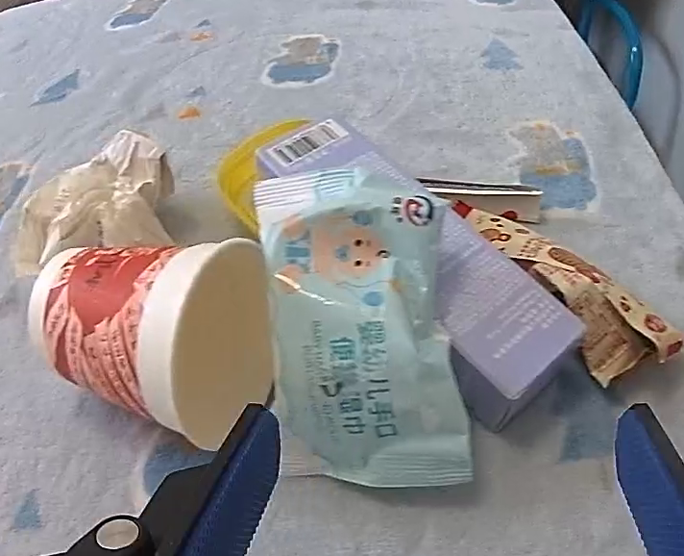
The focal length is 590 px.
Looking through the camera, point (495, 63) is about 16.0 inches away.
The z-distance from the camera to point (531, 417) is 8.3 inches.
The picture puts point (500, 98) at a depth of 14.6 inches.
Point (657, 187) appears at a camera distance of 11.9 inches.
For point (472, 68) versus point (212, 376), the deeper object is point (472, 68).
